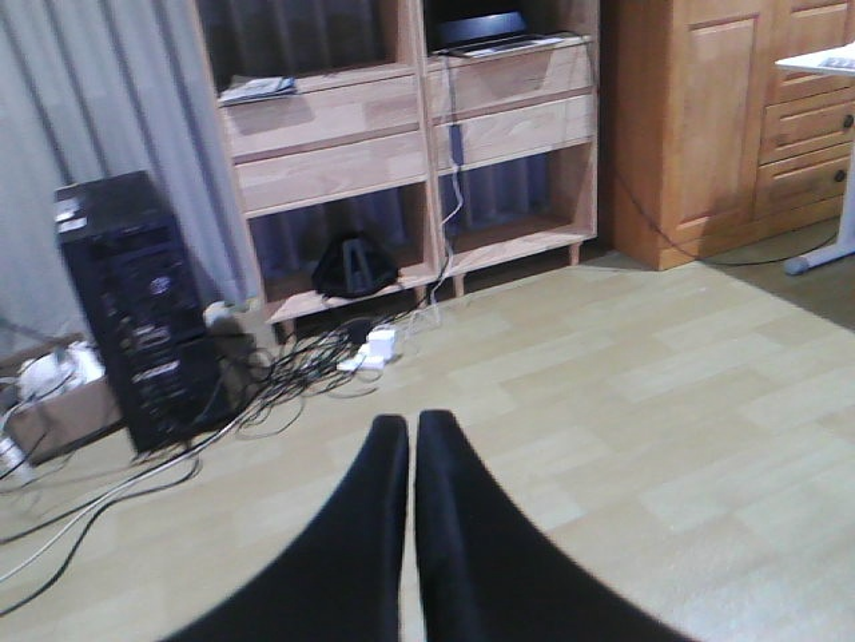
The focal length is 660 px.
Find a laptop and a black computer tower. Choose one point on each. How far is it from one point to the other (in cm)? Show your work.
Laptop: pixel (486, 28), depth: about 207.7 cm
Black computer tower: pixel (134, 308), depth: about 154.0 cm
Offset in the image plane: about 123.0 cm
Depth offset = 207.7 - 154.0 = 53.7 cm
Total distance = sqrt(offset in the image plane^2 + depth offset^2) = sqrt(123.0^2 + 53.7^2) = 134.2 cm
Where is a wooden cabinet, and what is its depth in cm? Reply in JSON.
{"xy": [695, 121], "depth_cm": 207.1}
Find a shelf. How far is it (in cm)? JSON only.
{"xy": [335, 162], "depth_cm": 190.0}
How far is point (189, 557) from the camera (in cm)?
135.3
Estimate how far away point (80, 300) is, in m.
1.486
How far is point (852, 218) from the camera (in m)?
2.141
